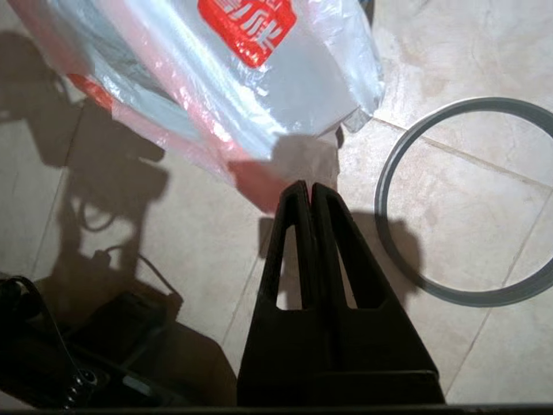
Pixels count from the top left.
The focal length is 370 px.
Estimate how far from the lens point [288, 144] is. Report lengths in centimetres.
Its depth is about 17.0cm.
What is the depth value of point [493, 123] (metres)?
0.448m or so.
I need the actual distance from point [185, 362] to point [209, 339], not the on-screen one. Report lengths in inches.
That's roughly 2.1in.
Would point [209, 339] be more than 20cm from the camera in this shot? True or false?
True
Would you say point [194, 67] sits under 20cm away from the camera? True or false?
True
